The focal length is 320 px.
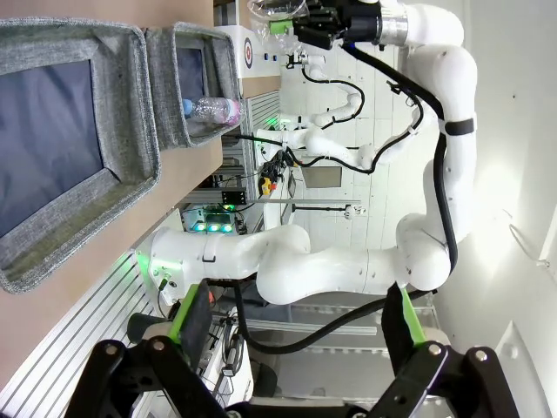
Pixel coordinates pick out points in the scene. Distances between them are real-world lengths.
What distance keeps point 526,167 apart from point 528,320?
1.070m

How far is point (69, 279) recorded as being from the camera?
38.1 centimetres

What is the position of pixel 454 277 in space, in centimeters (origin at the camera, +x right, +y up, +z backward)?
(190.9, -64.3, -290.2)

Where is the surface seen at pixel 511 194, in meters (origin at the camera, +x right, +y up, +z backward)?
(1.826, 0.164, -1.936)

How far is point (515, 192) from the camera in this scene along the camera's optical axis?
1868 millimetres

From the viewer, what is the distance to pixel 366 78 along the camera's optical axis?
2.692 metres

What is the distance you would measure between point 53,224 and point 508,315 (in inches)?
105.24

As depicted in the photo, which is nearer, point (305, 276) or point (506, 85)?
point (305, 276)

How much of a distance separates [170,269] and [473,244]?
9.214ft

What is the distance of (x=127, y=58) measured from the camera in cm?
38.8

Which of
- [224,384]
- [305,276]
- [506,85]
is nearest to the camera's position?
[305,276]

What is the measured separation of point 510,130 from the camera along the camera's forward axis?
6.273 ft

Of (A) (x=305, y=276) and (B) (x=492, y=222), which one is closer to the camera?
(A) (x=305, y=276)

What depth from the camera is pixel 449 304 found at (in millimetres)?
2955

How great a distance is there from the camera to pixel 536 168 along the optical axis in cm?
159.7

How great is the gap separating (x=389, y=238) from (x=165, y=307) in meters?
2.912

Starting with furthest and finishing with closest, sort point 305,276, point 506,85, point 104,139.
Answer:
1. point 506,85
2. point 305,276
3. point 104,139

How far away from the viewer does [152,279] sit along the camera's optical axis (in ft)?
2.427

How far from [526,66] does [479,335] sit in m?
2.247

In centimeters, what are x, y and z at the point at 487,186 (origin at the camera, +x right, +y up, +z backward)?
(188.0, 25.5, -231.6)

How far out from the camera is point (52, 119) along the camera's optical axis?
0.343 m

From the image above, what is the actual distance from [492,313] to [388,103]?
2.106 metres

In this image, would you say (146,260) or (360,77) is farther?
(360,77)
